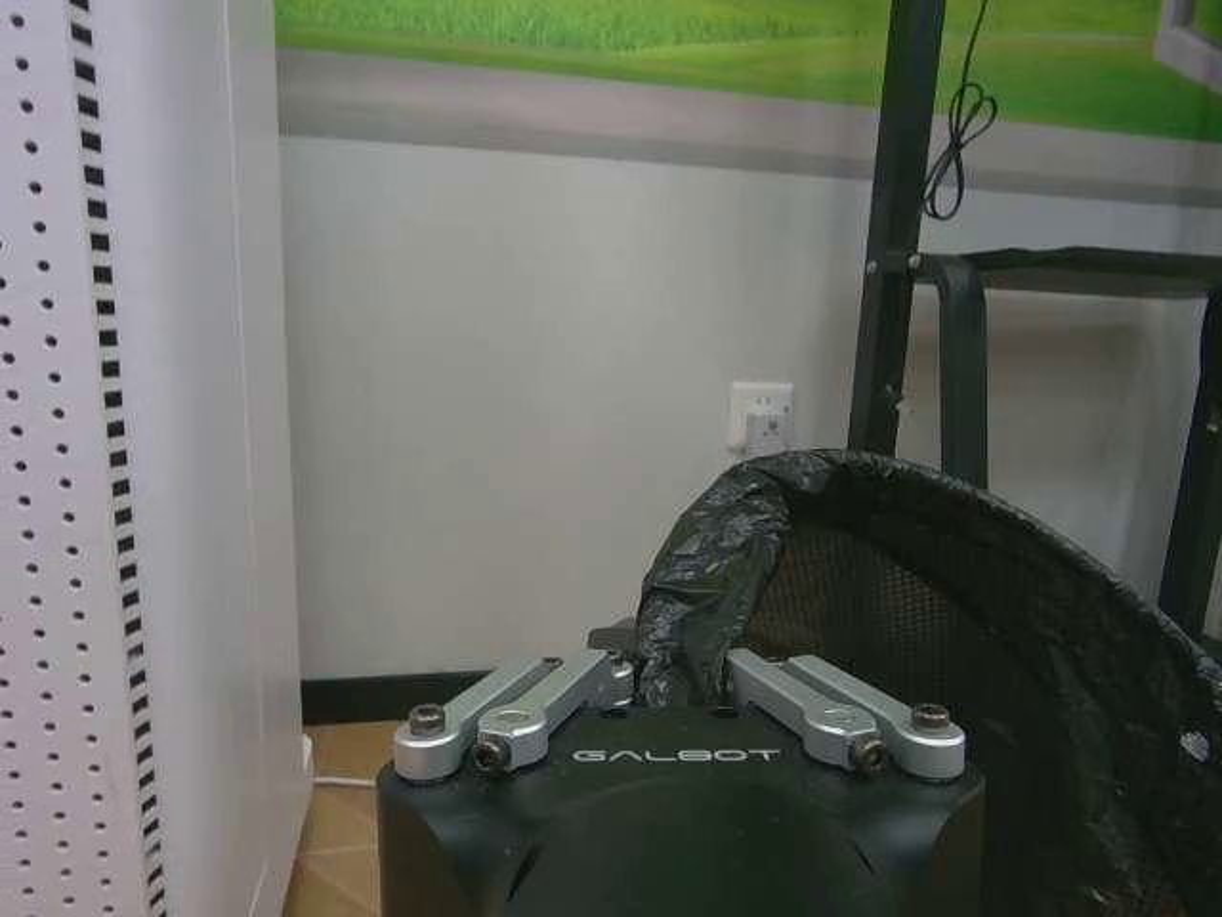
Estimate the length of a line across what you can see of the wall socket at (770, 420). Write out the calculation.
Actual size ~ 8.3 cm
Edges: (730, 420), (793, 420)
Size in the image = 793 - 730 = 63 px
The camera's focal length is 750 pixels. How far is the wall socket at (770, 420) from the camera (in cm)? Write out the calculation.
Distance = focal length * actual size / size in the image = 750 * 8.3 / 63 = 98.8 cm
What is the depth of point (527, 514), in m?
0.939
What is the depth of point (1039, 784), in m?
0.272
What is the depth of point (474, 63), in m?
0.821
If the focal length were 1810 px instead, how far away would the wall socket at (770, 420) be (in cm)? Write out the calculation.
Distance = focal length * actual size / size in the image = 1810 * 8.3 / 63 = 238.5 cm
